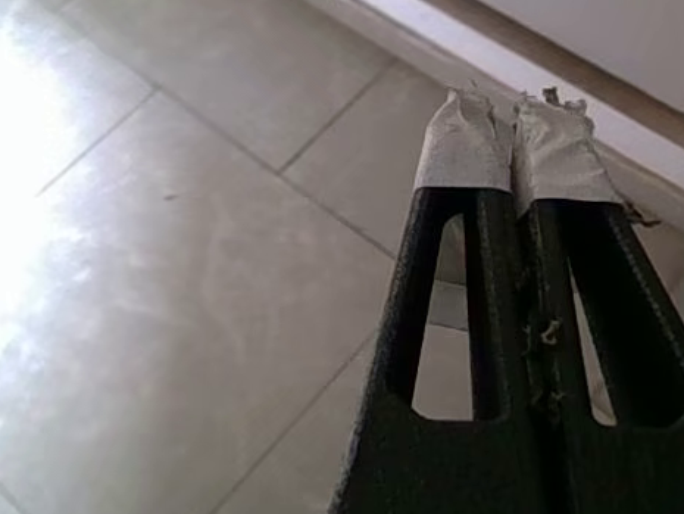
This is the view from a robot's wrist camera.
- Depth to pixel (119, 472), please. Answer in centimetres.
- Roughly 137.2 centimetres.
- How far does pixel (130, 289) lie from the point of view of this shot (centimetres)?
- Roughly 149.2 centimetres.
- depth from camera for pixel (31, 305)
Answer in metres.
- Roughly 1.520 metres.
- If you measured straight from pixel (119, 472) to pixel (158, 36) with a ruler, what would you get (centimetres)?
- Roughly 76.4 centimetres.
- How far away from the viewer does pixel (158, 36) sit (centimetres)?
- Roughly 170.1 centimetres.
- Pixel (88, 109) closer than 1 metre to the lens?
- No.
